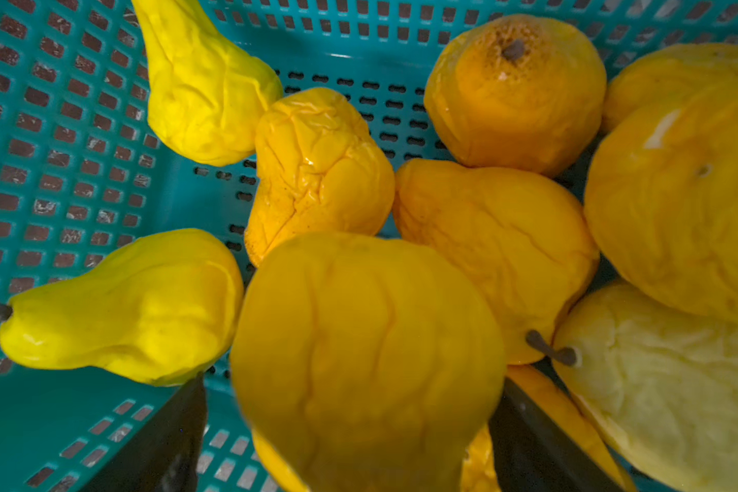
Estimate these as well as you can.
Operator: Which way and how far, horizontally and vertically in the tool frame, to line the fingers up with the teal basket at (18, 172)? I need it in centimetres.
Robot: Left by 14 cm; up by 3 cm
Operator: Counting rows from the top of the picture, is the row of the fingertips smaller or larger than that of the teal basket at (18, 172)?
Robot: Larger
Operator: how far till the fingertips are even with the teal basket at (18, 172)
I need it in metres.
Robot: 0.07 m
